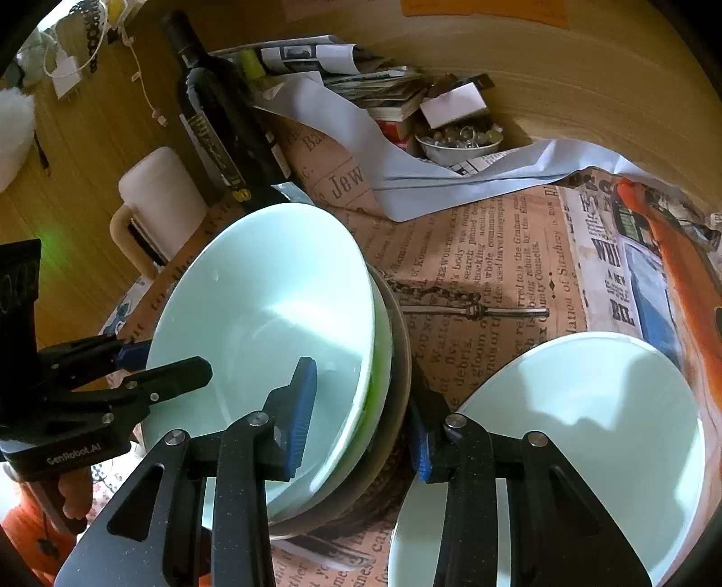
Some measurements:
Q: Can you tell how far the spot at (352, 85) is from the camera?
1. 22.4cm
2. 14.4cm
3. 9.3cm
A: 1.
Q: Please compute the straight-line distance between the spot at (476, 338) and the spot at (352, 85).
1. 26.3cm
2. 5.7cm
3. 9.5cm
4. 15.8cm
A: 1.
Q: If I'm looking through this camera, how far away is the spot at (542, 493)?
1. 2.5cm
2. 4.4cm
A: 2.
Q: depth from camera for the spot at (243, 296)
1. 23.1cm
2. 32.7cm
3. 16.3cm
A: 3.
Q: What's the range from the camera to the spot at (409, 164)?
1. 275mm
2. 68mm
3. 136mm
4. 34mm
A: 1.
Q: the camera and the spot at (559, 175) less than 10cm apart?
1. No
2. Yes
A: 1.
